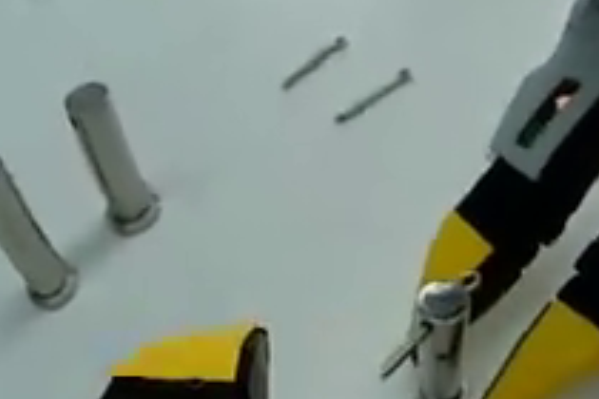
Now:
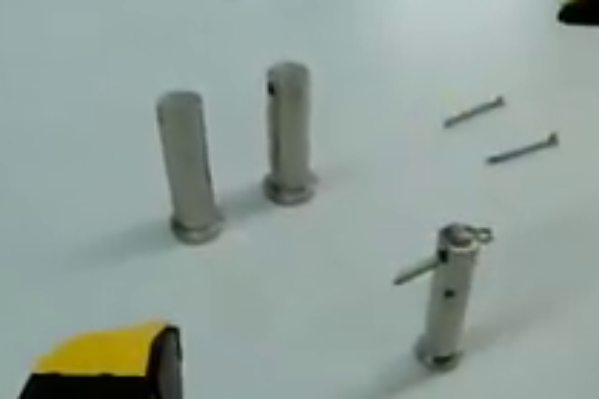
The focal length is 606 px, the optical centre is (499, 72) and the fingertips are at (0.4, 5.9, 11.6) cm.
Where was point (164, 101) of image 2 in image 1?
out of view
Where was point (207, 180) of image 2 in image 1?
[41, 238]
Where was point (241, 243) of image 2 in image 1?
[95, 294]
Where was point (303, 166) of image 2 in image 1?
[138, 186]
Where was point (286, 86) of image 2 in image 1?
[89, 114]
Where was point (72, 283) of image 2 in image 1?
out of view
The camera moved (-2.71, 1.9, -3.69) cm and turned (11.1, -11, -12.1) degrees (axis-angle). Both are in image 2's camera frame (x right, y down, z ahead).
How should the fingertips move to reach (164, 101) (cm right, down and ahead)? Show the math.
Match in image 1: out of view, so can't triangulate
Depth ≈ 21.1 cm
Right of the camera ≈ -13.2 cm
Down from the camera ≈ 1.1 cm
Offset = (right, down, depth) - fingertips = (-13.2, 1.1, 21.1) - (0.4, 5.9, 11.6) = (-13.6, -4.8, 9.5) cm
Between the fingers? no
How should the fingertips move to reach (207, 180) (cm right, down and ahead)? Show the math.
Match in image 1: (41, 238)
Lens distortion: large, but it has little effect on this depth
Corrected for the turn = (41, 238) rotated by (-11.1, 11, 12.1) degrees = (150, 258)
Shift in y = 258 - 180 = 78 px
Pixels from centre = 258 - 72 = 186 px
Depth = (focal length * move down - pixels from centre * move ahead) / shift = (606 * 1.9 - 186 * (-3.69)) / 78 = (1151.4 - (-686.34)) / 78 = 1837.74 / 78 = 23.6 cm
Right of the camera ≈ -12.6 cm
Down from the camera ≈ 4.6 cm
Offset = (right, down, depth) - fingertips = (-12.6, 4.6, 23.6) - (0.4, 5.9, 11.6) = (-13.0, -1.3, 12.0) cm
Between the fingers? no
